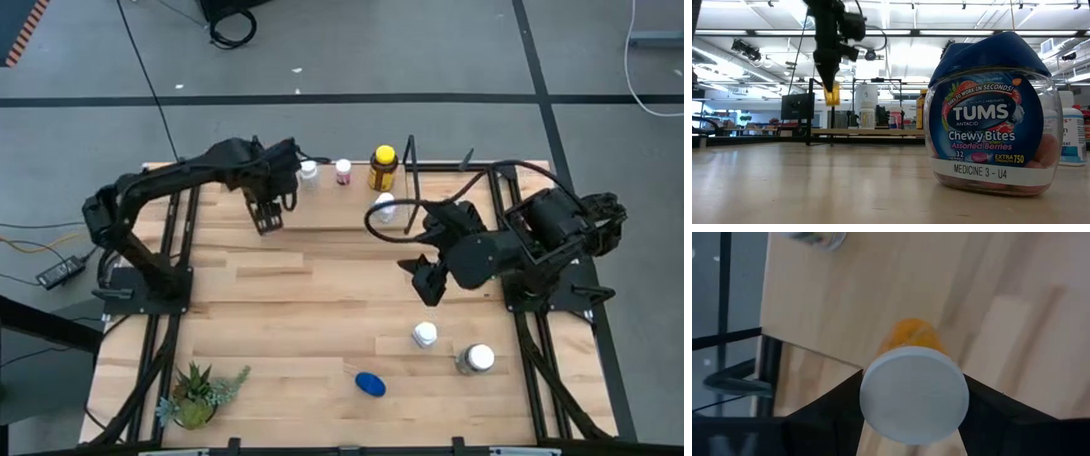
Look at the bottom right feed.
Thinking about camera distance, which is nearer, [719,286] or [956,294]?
[956,294]

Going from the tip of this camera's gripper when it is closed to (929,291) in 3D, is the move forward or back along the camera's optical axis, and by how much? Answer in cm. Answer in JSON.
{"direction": "forward", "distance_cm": 8.7}

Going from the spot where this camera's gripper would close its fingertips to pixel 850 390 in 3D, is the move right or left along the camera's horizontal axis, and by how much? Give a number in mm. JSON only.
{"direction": "left", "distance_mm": 26}

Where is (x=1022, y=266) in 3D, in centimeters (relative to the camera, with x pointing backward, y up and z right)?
(-21.5, 8.6, 14.0)

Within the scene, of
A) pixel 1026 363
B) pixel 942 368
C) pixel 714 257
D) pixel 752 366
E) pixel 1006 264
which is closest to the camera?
pixel 942 368

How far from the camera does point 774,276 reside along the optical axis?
0.226 meters

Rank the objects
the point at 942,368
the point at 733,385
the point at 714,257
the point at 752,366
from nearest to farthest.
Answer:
1. the point at 942,368
2. the point at 733,385
3. the point at 752,366
4. the point at 714,257

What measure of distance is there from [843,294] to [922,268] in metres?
0.086

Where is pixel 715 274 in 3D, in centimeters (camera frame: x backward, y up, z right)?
(-122.6, 43.8, -108.9)

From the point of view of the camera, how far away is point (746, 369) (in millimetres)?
298

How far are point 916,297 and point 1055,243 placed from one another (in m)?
0.156

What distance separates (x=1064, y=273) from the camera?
0.688 ft

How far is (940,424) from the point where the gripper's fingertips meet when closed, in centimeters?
3.2

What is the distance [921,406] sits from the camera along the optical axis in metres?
0.080

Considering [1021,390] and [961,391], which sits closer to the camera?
[961,391]

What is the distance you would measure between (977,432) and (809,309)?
20.9 centimetres

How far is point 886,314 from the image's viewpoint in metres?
0.210

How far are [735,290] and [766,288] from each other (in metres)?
1.319

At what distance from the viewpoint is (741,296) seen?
122.9 centimetres

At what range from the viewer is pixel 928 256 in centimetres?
18.9

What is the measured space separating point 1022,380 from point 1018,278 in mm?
121

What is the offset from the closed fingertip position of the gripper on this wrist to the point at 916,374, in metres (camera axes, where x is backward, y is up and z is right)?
(0.032, 0.008, -0.001)

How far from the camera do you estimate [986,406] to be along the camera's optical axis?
0.070 m

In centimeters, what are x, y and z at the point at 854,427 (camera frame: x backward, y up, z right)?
(-7.9, -3.2, -1.5)

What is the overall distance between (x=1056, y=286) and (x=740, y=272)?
4.952 ft

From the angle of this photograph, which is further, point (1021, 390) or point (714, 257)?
point (714, 257)

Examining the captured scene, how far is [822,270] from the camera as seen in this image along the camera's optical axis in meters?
0.212
